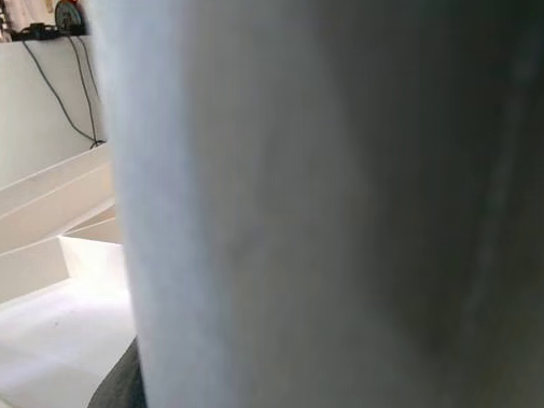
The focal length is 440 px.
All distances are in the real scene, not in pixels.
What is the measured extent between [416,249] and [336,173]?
1.7 centimetres

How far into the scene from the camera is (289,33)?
77 mm

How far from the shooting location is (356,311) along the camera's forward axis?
71mm

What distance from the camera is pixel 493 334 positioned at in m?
0.12

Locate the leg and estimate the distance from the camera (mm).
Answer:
(339, 198), 73 mm

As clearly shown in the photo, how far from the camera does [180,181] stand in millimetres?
95

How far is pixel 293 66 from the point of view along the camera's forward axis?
0.251 feet

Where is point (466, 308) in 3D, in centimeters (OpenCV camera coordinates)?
(3.5, 1.9, 8.1)

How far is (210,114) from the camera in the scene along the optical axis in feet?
0.29

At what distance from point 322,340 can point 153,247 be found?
50mm

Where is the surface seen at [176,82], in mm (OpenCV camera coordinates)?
(-21, -26, 93)

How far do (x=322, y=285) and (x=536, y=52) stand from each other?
0.05m

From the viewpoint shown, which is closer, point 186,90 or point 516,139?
point 516,139

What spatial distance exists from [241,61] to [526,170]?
5.1cm

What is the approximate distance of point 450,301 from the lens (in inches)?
2.90

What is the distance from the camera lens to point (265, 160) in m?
0.08
